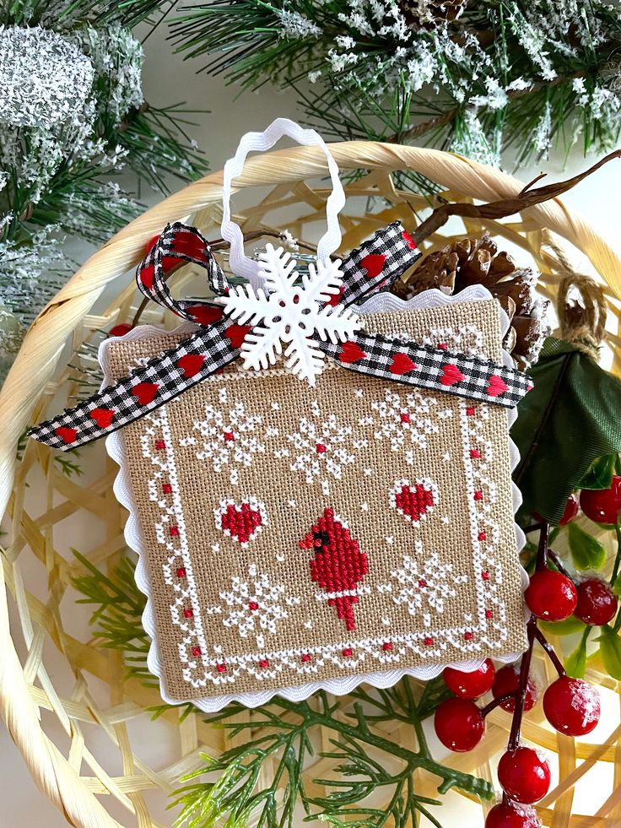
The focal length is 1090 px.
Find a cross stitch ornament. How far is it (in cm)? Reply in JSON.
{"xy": [310, 470], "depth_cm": 29.5}
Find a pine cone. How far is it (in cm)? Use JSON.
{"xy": [499, 284], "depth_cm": 31.1}
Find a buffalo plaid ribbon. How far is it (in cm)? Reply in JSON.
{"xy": [231, 337], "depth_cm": 28.5}
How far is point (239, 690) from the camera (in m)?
0.303
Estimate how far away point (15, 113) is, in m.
0.304
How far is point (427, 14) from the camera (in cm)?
31.1
